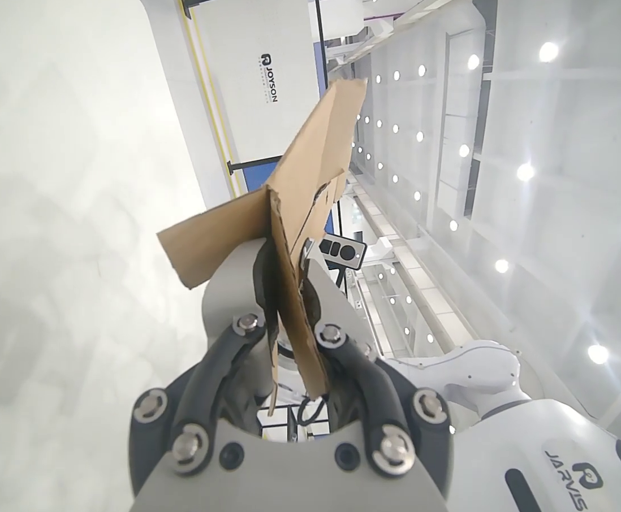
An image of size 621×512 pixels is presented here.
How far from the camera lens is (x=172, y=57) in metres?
1.890

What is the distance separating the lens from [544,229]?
3.364 metres

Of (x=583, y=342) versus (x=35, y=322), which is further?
(x=583, y=342)

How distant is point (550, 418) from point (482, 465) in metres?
0.123

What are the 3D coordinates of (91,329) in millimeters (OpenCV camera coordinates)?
(-213, 71, 241)

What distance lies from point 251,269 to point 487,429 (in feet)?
1.619

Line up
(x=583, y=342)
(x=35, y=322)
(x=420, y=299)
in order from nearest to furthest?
(x=35, y=322)
(x=583, y=342)
(x=420, y=299)

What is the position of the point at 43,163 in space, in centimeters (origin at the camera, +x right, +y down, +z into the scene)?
(-23.0, -8.1, 21.1)

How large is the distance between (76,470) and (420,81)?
6.505 m

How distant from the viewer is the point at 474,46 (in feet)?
12.624

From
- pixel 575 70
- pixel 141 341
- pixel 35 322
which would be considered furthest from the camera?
pixel 575 70

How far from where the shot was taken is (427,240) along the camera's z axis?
592.3cm

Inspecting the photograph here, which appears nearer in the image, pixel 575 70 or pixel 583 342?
pixel 575 70

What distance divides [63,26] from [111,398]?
381mm

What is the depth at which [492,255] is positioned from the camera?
4.429 m

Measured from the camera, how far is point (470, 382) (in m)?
0.498

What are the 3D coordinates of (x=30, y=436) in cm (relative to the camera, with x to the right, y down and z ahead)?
(-20.4, 13.2, 16.4)

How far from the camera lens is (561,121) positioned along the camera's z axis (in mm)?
2865

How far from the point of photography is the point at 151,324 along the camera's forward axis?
1.111 ft

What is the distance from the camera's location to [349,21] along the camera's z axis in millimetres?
3974

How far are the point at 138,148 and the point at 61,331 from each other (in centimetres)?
26.3

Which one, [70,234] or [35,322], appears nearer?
[35,322]

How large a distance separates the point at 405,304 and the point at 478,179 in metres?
2.948
